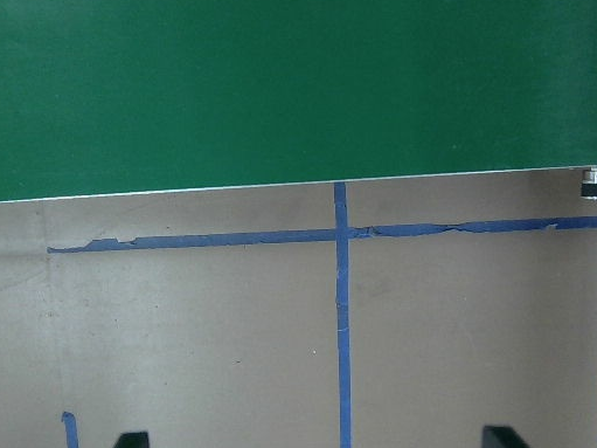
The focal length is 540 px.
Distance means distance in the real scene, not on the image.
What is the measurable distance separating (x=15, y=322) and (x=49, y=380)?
5.9 centimetres

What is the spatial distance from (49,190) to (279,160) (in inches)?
6.32

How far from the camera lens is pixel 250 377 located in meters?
0.47

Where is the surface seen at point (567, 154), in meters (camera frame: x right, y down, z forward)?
(0.186, -0.048, 0.387)

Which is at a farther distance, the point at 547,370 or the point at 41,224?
the point at 547,370

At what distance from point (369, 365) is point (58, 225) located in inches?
11.49

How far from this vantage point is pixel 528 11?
1.241 ft

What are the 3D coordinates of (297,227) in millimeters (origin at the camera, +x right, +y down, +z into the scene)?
(-1, 3, 458)

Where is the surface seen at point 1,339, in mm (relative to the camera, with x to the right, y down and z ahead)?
(-256, 100, 454)

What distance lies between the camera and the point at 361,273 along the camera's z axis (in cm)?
46.7

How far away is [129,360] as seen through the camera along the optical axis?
46.4cm

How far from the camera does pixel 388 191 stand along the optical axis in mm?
459

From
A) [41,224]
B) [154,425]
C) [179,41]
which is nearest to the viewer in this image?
[179,41]

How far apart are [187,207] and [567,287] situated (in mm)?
333

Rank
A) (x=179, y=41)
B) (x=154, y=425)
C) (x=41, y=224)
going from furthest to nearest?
(x=154, y=425)
(x=41, y=224)
(x=179, y=41)

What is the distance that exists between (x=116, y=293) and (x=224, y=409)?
141mm

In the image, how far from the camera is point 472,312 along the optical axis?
477mm

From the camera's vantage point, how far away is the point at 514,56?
381 millimetres

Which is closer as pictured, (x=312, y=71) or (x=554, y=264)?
(x=312, y=71)

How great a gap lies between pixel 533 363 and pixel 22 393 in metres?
0.45

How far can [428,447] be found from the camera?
0.49 m

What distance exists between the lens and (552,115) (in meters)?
0.39

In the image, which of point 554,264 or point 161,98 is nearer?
point 161,98
